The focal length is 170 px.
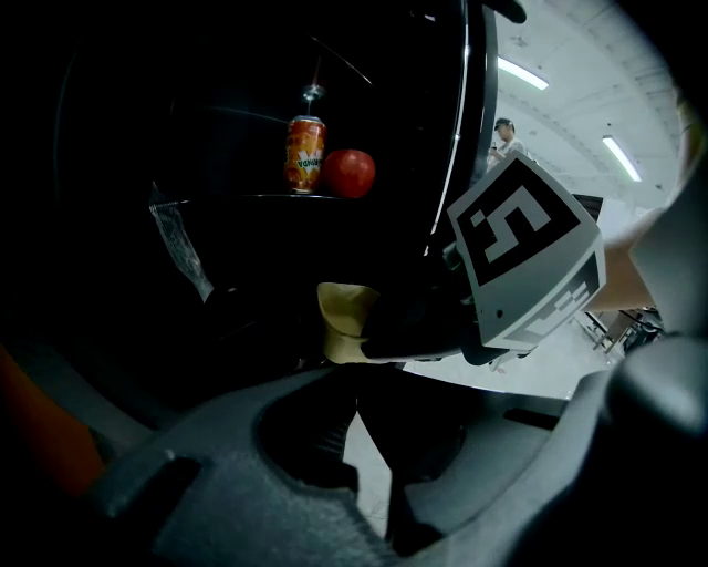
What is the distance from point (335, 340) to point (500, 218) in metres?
0.168

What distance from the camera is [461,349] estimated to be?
0.290ft

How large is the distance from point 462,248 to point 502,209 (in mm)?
30

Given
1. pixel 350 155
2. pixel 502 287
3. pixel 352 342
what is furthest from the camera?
pixel 350 155

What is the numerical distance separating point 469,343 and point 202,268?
18.5 centimetres

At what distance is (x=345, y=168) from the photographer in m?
0.196

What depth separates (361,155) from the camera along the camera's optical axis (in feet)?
0.647

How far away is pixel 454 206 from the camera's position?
0.099 m

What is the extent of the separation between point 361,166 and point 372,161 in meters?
0.029

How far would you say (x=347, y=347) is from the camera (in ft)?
0.556

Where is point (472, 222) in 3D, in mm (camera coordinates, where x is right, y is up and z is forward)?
(67, 35, 81)

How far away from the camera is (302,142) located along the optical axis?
18.7cm

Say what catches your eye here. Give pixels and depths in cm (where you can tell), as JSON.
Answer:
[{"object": "container", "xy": [345, 321]}, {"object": "red apple", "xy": [350, 172], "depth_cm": 19.9}, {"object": "orange can", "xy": [303, 156], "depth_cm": 19.8}]

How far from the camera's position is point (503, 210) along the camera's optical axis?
0.201 ft

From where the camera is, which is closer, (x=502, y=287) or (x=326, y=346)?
(x=502, y=287)

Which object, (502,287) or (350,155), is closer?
(502,287)

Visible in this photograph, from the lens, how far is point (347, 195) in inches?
8.68

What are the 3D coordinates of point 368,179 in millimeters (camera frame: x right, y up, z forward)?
(19, 148, 217)
